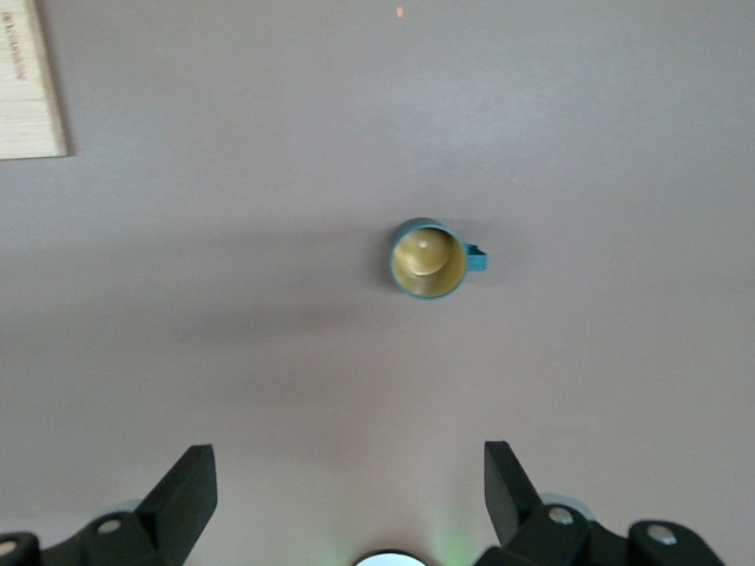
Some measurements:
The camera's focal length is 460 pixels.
Q1. Estimate the sideways and vertical offset of the cup at column 427, row 260 from the gripper's line of sight. Reply in plain English.
A1. The horizontal and vertical correction to target the cup at column 427, row 260 is 7.3 cm to the right and 4.3 cm up.

Q2. camera to the cup at column 427, row 260 distance pls
Reply in plain English.
A2. The cup at column 427, row 260 appears at a camera distance of 56.6 cm.

